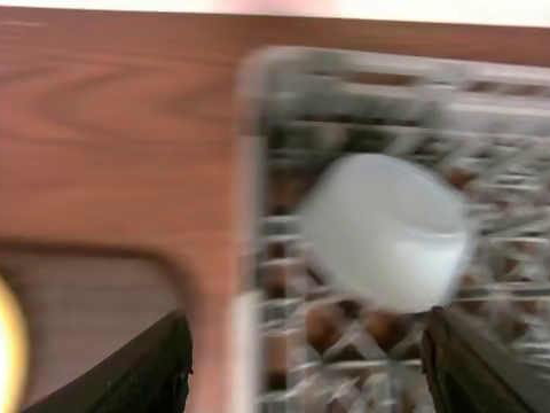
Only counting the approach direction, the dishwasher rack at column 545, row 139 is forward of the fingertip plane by 29 cm.
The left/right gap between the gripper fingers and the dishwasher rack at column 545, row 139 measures 24 cm to the right.
